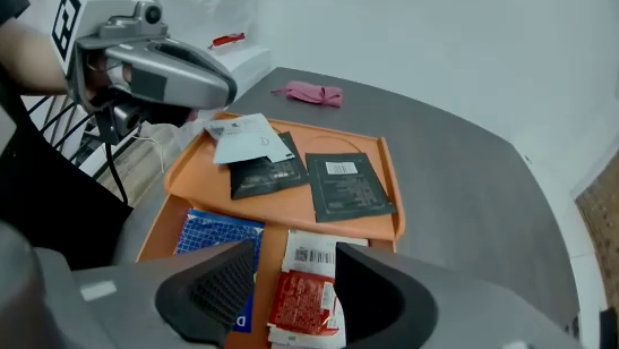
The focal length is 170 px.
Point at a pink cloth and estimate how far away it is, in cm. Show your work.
Location: (312, 92)
Edge pixels: (280, 88), (342, 98)
Size in the image = sqrt((342 - 280)^2 + (98 - 88)^2) = 63 px
True size: about 17.1 cm
Distance = focal length * true size / size in the image = 170 * 17.1 / 63 = 46.1 cm
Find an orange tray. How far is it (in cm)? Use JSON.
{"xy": [191, 185], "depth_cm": 15.8}
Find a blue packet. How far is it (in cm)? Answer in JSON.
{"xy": [200, 233], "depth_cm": 17.3}
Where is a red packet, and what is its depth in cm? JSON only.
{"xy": [303, 305], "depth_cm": 13.3}
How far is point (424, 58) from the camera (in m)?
0.453
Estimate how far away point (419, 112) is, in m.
0.484
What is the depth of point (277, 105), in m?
0.413
